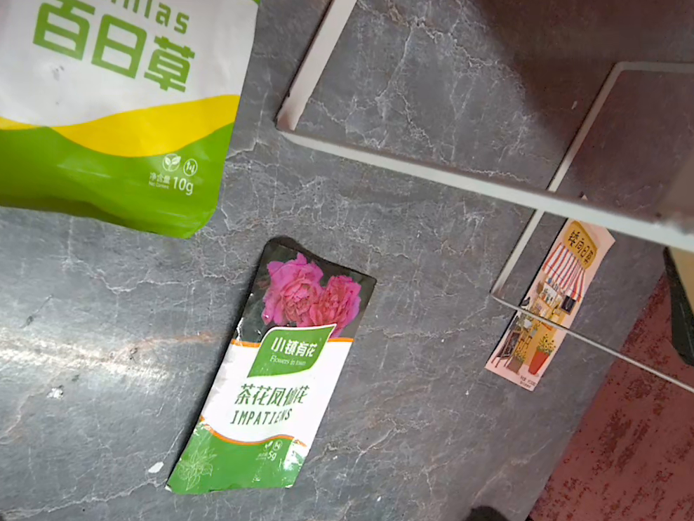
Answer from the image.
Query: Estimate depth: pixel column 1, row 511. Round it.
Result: around 0.19m
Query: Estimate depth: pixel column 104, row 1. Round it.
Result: around 0.15m
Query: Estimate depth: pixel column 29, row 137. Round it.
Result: around 0.14m
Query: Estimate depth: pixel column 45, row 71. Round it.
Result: around 0.14m
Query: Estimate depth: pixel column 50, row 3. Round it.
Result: around 0.13m
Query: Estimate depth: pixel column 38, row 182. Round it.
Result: around 0.15m
